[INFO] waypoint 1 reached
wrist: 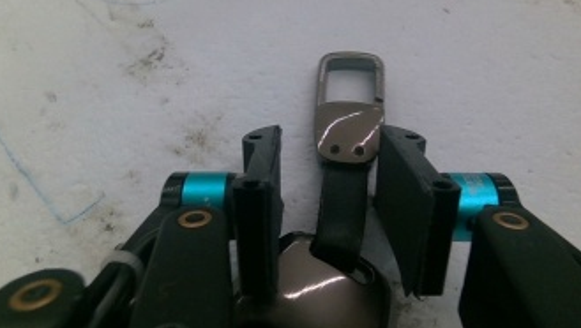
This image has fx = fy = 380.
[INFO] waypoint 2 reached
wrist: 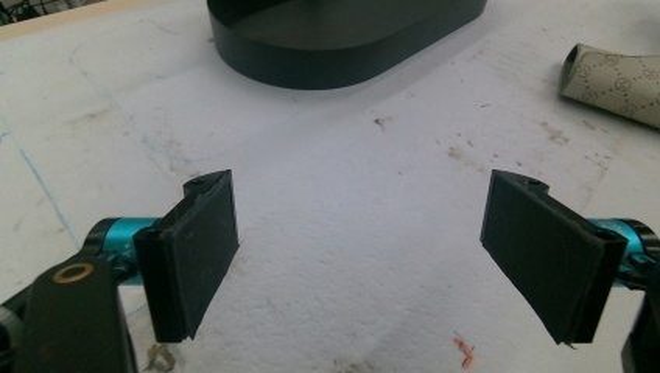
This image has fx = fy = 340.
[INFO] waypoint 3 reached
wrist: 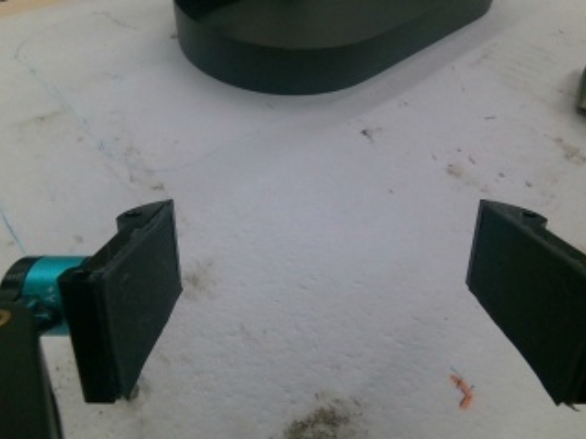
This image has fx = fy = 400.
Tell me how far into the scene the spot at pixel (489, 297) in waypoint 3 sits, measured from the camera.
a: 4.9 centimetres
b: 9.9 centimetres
b
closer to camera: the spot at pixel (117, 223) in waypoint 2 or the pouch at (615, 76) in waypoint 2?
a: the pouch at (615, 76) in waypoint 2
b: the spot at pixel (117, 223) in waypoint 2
b
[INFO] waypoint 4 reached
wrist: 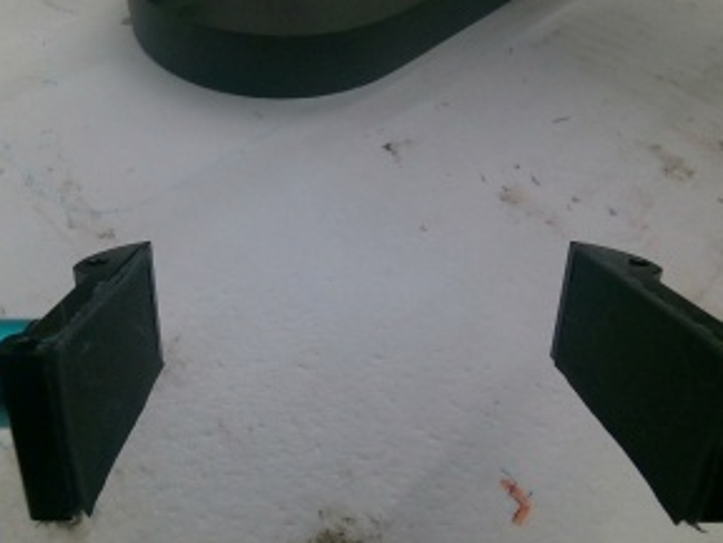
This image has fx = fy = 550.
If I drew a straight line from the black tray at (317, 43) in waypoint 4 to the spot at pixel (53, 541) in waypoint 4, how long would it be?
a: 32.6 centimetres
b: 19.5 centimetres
b
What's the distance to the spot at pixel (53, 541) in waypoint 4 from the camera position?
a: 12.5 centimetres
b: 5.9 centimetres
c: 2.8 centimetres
a
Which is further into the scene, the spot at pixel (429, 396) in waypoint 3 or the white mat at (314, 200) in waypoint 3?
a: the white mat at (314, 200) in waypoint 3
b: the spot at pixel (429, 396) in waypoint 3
a
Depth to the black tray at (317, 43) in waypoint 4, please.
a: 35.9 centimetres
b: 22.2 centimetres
b
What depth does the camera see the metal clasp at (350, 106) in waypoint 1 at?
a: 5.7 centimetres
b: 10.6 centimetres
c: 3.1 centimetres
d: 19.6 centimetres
b
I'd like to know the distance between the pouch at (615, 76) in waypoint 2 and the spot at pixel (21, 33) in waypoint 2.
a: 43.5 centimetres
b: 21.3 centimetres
a
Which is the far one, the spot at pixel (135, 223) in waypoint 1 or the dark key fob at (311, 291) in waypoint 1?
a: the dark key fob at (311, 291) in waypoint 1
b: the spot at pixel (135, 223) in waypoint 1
b
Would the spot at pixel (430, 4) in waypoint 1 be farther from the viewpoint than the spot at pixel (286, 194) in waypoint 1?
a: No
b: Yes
b
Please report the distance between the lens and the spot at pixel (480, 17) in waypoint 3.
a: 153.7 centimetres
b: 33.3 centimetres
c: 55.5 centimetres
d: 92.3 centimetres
b
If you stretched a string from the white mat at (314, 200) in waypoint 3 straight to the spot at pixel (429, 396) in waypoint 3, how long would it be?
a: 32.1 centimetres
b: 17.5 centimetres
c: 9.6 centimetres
c
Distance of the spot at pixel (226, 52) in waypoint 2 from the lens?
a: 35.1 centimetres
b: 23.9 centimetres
b
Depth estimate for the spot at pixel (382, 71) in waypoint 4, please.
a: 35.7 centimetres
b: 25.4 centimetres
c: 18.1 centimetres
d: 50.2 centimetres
b
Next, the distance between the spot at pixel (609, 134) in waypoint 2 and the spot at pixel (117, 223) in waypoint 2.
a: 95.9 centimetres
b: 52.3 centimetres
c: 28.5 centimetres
c
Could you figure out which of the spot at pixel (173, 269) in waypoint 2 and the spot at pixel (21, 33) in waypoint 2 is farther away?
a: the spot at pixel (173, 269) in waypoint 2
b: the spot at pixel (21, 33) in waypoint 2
b
